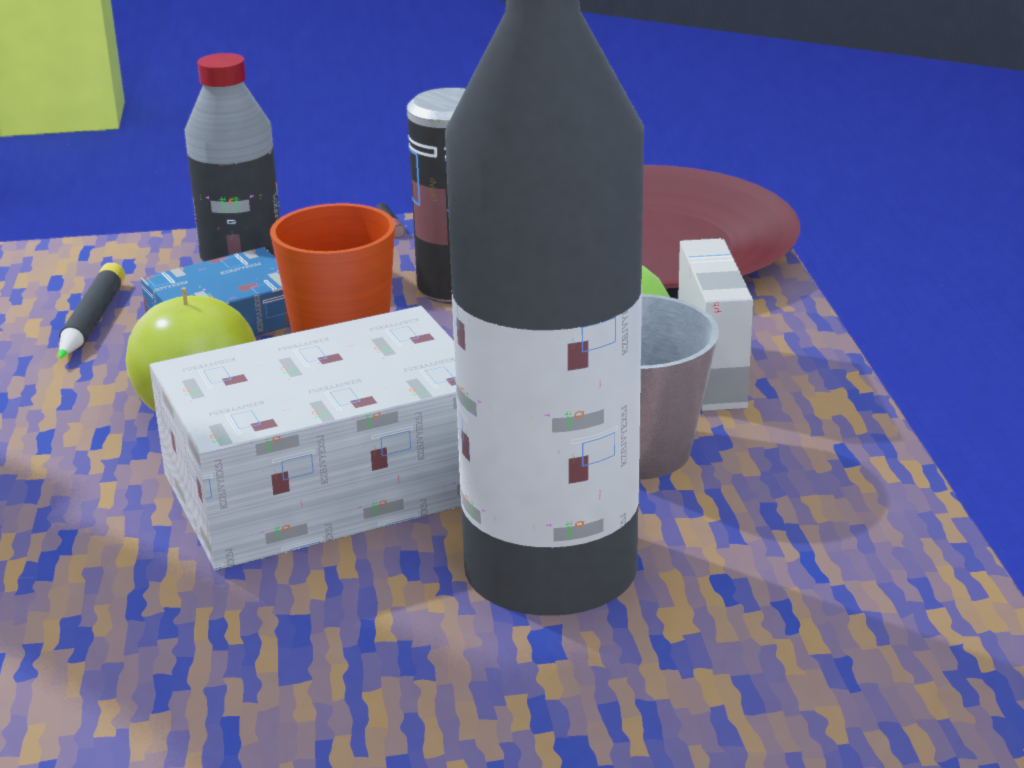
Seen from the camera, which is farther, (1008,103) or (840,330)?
(1008,103)

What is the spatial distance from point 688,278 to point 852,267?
2364 mm

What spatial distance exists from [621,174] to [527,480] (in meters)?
0.152

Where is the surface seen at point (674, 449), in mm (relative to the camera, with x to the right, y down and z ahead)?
(88, 36, 929)

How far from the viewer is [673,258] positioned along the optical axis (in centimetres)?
117.8

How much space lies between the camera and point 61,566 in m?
0.874

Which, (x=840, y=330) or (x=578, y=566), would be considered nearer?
(x=578, y=566)

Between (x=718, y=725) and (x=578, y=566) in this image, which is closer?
(x=718, y=725)

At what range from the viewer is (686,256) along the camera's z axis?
102.0cm

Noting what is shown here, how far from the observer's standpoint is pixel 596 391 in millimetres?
774

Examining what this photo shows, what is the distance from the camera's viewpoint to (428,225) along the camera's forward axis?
1105 mm

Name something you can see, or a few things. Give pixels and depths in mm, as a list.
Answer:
- bottle (230, 162): 1118 mm
- cup (334, 274): 974 mm

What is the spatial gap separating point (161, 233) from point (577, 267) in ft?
1.913

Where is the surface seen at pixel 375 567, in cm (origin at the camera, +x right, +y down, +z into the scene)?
(-6.9, 9.3, 86.7)

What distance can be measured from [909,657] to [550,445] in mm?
194

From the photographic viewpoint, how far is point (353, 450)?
2.853 feet

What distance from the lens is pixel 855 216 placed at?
352.6 centimetres

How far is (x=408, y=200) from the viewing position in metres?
3.656
